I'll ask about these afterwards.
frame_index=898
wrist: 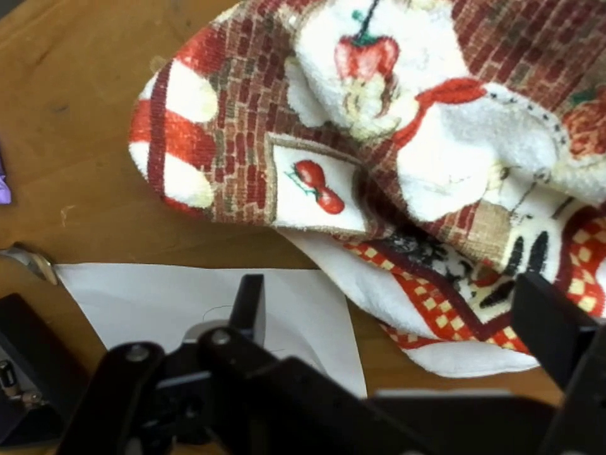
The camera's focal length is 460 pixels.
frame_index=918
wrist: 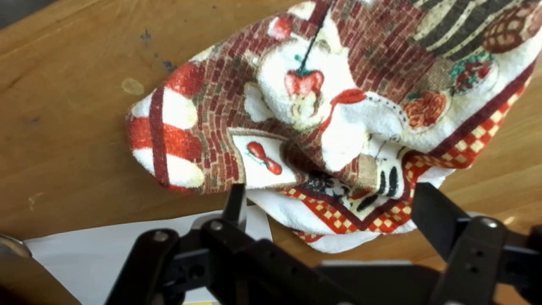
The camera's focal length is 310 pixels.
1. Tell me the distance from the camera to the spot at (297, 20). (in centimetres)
20.2 centimetres
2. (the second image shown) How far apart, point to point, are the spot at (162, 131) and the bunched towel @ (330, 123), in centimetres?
12.0 centimetres
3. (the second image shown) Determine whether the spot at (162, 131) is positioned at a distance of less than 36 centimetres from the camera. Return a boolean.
true
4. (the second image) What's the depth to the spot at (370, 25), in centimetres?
21.1 centimetres
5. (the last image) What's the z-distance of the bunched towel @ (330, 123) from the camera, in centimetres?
23.2 centimetres
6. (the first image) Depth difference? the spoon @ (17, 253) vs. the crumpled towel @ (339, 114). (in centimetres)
21.9 centimetres
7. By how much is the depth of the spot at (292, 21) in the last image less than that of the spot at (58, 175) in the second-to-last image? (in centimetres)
16.0 centimetres
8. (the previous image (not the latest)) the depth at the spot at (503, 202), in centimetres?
22.1 centimetres
